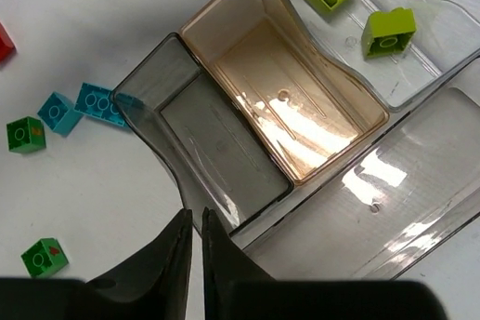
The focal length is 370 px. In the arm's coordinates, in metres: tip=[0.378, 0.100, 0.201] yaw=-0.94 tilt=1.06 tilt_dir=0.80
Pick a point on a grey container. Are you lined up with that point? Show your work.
Grey container: at (213, 148)
Spot straight below the gripper: (253, 225)
Offset right in the image ≈ -0.048 m
Offset up in the image ≈ 0.073 m
Image right, in the arm's axes = (cos(yaw), sin(yaw)) = (cos(-0.94), sin(-0.94)) = (0.590, -0.808)
Image up, in the arm's axes = (-sin(yaw), cos(yaw)) = (0.808, 0.590)
Move = offset right * image right + offset up * image up = -0.048 * (0.590, -0.808) + 0.073 * (0.808, 0.590) = (0.031, 0.082) m
New position = tip + move = (0.378, 0.100) + (0.031, 0.082) = (0.409, 0.182) m
Distance to move = sqrt(0.031^2 + 0.082^2) = 0.088 m
Lined up (within 0.02 m)? 0.088 >= 0.02, so no
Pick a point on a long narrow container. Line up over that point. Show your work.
Long narrow container: at (398, 201)
Spot straight below the gripper: (253, 225)
Offset right in the image ≈ 0.109 m
Offset up in the image ≈ 0.021 m
Image right, in the arm's axes = (cos(yaw), sin(yaw)) = (cos(-0.94), sin(-0.94)) = (0.590, -0.808)
Image up, in the arm's axes = (-sin(yaw), cos(yaw)) = (0.808, 0.590)
Move = offset right * image right + offset up * image up = 0.109 * (0.590, -0.808) + 0.021 * (0.808, 0.590) = (0.081, -0.076) m
New position = tip + move = (0.378, 0.100) + (0.081, -0.076) = (0.459, 0.024) m
Distance to move = sqrt(0.081^2 + (-0.076)^2) = 0.111 m
Lined up before the move (within 0.02 m)? 0.111 >= 0.02, so no
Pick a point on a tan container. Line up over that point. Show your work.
Tan container: at (287, 88)
Spot straight below the gripper: (253, 225)
Offset right in the image ≈ 0.022 m
Offset up in the image ≈ 0.124 m
Image right, in the arm's axes = (cos(yaw), sin(yaw)) = (cos(-0.94), sin(-0.94)) = (0.590, -0.808)
Image up, in the arm's axes = (-sin(yaw), cos(yaw)) = (0.808, 0.590)
Move = offset right * image right + offset up * image up = 0.022 * (0.590, -0.808) + 0.124 * (0.808, 0.590) = (0.113, 0.055) m
New position = tip + move = (0.378, 0.100) + (0.113, 0.055) = (0.491, 0.155) m
Distance to move = sqrt(0.113^2 + 0.055^2) = 0.126 m
Lined up before the move (within 0.02 m)? 0.126 >= 0.02, so no
